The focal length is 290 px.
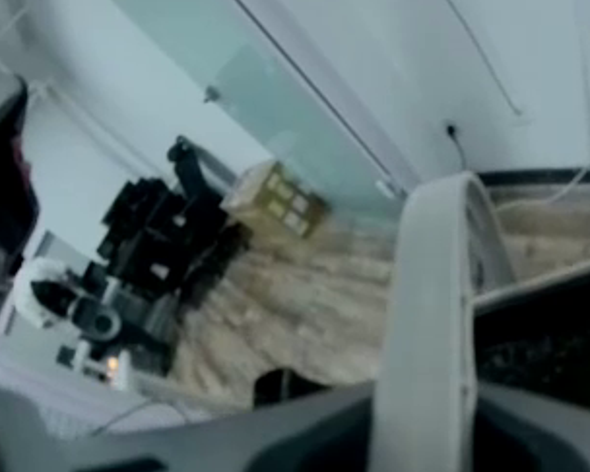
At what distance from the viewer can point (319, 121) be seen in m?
0.94

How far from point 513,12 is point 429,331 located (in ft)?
2.69

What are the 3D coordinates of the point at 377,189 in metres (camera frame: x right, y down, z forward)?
(0.312, -0.185, 1.113)

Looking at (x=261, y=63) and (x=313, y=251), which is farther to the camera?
(x=313, y=251)

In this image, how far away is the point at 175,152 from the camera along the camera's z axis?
9.730ft

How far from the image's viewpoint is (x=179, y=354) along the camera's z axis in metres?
2.80

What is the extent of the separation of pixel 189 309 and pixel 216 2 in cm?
289.4

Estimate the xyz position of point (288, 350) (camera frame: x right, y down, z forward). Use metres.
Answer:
(-0.059, 0.593, 1.542)

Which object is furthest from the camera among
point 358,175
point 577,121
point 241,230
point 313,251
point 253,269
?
point 241,230

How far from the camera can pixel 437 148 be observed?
0.98 metres

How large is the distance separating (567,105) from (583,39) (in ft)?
1.40

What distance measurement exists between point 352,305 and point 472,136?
0.90 metres

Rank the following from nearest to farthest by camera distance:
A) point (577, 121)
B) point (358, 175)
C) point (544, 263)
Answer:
point (577, 121) < point (544, 263) < point (358, 175)

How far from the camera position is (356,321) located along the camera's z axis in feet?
4.14

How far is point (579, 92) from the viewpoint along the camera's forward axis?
0.47m

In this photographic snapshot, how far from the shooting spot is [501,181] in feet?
3.10

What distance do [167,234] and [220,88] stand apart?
2.13 m

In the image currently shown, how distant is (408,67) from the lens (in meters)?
0.82

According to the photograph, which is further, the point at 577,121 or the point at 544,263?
the point at 544,263

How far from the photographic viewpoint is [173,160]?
303.7 cm

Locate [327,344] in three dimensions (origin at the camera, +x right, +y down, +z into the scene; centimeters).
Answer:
(12.6, 50.1, 133.1)

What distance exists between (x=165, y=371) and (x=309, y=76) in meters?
3.04

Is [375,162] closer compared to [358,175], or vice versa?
[375,162]
